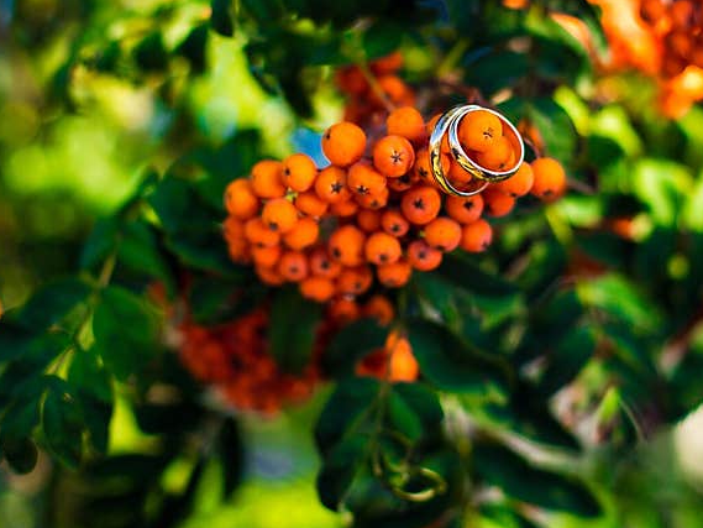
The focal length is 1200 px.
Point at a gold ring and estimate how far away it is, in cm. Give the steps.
Location: (439, 157)
Edges: (440, 116), (457, 195)
Size in pixels = √((457 - 440)² + (195 - 116)²) = 81 px
Physical size ≈ 1.8 cm
Distance = focal length · physical size / size in pixels = 1200 · 1.8 / 81 = 26.7 cm
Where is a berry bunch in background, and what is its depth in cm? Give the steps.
Location: (374, 205)
Edges: (229, 240), (557, 163)
Size in pixels = √((557 - 229)² + (240 - 163)²) = 337 px
Physical size ≈ 8.1 cm
Distance = focal length · physical size / size in pixels = 1200 · 8.1 / 337 = 28.8 cm
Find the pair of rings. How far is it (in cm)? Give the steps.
Location: (462, 157)
Edges: (431, 135), (514, 173)
Size in pixels = √((514 - 431)² + (173 - 135)²) = 91 px
Physical size ≈ 2.1 cm
Distance = focal length · physical size / size in pixels = 1200 · 2.1 / 91 = 27.7 cm
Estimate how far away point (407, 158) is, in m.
0.28
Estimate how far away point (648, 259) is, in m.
0.36
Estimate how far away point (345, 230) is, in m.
0.29
